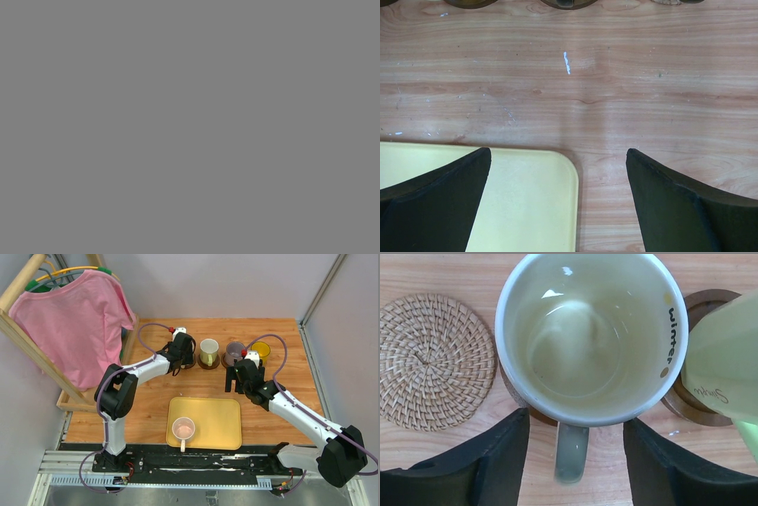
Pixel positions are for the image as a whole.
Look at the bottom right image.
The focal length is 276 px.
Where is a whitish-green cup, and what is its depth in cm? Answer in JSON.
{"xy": [590, 326], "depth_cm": 19.5}
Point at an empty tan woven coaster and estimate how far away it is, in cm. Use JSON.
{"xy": [425, 369], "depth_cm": 19.9}
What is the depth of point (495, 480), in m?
0.092
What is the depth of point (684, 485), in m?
0.065
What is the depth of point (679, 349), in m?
0.116
